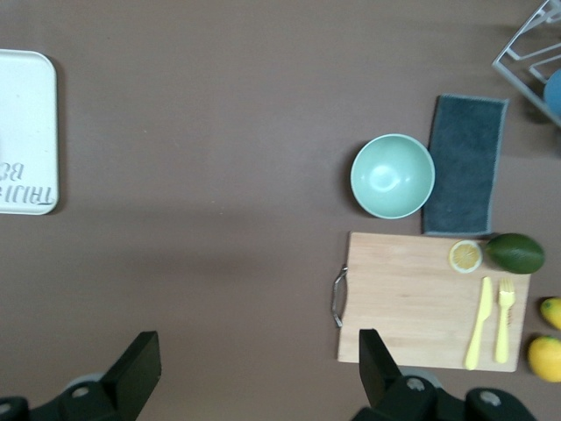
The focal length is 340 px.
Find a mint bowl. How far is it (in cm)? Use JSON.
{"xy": [392, 171], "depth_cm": 57.1}
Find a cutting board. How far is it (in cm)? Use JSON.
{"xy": [406, 294], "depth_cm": 59.4}
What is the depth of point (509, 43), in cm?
55.8
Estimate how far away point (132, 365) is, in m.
0.121
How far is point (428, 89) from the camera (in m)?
0.569
